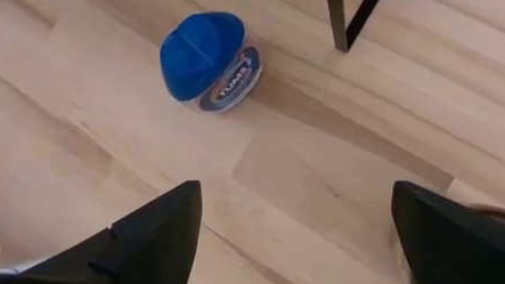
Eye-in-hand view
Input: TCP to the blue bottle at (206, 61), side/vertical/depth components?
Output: 5.0 cm to the left, 1.3 cm up and 14.5 cm forward
